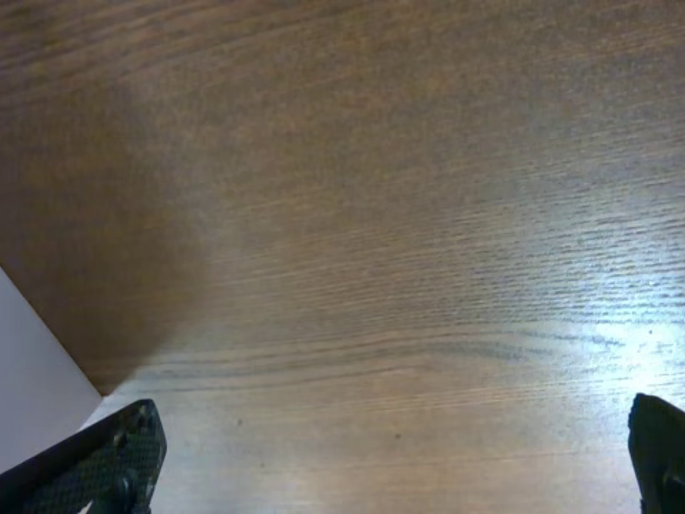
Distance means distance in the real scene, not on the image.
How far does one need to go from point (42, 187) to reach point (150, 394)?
0.424 feet

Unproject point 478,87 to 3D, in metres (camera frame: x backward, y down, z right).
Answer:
(-0.172, -0.065, 0.052)

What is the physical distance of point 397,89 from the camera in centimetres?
17.8

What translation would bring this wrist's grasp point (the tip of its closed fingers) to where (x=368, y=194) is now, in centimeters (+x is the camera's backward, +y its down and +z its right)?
(-10.6, -6.1, 0.3)

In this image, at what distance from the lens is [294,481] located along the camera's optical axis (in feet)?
0.986

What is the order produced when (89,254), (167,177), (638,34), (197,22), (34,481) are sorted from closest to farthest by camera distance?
1. (34,481)
2. (638,34)
3. (197,22)
4. (167,177)
5. (89,254)

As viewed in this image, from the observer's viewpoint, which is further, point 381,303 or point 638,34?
point 381,303

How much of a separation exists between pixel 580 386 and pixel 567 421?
0.084 feet

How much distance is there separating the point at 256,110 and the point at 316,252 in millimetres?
67

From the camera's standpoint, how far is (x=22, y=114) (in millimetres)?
213

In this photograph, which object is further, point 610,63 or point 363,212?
point 363,212

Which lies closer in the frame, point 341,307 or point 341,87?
point 341,87

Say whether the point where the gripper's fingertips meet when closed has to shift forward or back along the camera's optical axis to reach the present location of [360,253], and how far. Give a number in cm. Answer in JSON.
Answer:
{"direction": "forward", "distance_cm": 12.0}

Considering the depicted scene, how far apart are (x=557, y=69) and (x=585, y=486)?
236 mm

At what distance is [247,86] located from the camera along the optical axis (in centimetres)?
18.9

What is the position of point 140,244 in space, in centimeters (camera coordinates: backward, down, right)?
(-23.4, -0.6, -9.7)

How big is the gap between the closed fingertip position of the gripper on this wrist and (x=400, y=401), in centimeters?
16.7

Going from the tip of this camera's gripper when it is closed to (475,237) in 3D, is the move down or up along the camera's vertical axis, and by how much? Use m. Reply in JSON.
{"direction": "up", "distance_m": 0.043}

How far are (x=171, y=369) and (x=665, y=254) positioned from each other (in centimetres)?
25.8

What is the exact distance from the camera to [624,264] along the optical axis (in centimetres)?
19.4

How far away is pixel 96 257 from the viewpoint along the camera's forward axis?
0.243m

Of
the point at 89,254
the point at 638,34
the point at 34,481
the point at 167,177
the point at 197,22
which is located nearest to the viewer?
the point at 34,481

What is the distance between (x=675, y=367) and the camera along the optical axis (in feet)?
0.699

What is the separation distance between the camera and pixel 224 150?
0.667 ft

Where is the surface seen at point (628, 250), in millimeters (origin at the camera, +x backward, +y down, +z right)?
(-191, -3, 125)

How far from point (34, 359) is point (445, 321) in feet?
0.715

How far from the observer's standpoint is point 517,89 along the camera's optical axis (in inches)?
6.69
